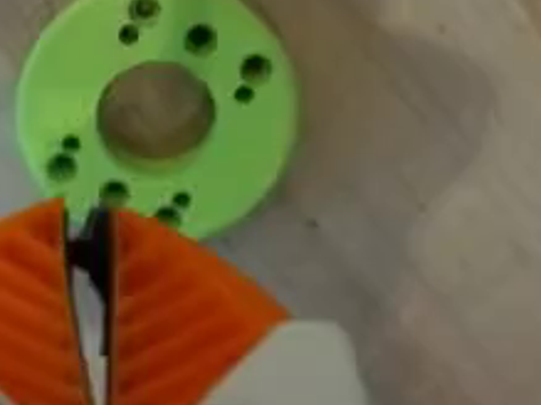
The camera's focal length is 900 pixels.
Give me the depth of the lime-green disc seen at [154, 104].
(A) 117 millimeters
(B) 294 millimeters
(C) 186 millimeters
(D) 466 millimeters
B
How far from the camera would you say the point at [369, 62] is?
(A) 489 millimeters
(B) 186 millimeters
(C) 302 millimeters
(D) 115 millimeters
C
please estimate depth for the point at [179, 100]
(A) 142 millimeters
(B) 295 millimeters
B
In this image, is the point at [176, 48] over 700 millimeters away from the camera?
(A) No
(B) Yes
A
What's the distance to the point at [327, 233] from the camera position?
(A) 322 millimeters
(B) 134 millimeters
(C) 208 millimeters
A
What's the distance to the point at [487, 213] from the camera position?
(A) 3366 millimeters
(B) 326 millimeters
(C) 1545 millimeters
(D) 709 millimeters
B
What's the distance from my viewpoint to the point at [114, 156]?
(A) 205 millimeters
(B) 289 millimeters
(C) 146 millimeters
B
